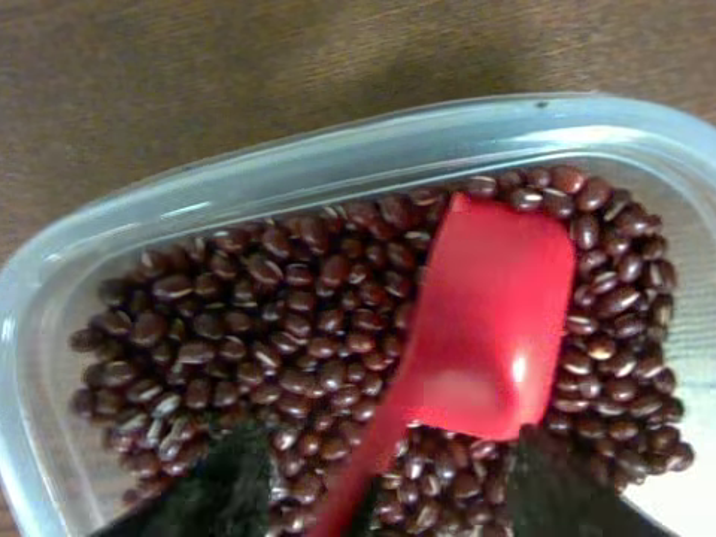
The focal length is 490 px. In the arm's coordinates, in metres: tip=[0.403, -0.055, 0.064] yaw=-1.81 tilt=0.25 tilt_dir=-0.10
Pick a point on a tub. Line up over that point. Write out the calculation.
Tub: pixel (36, 305)
Where the gripper would land: (399, 388)
Offset right in the picture ~ -0.072 m
Offset up in the picture ~ 0.027 m
Picture right, in the arm's axes = (cos(yaw), sin(yaw)) = (cos(-1.81), sin(-1.81)) = (-0.237, -0.972)
Picture up, in the arm's axes = (-sin(yaw), cos(yaw)) = (0.972, -0.237)
Move = offset right * picture right + offset up * picture up = -0.072 * (-0.237, -0.972) + 0.027 * (0.972, -0.237) = (0.043, 0.064) m
Target = tip + move = (0.403, -0.055) + (0.043, 0.064) = (0.446, 0.009) m
Length of the move = sqrt(0.043**2 + 0.064**2) = 0.077 m
Lined up to begin with (within 0.02 m)? 0.077 >= 0.02, so no
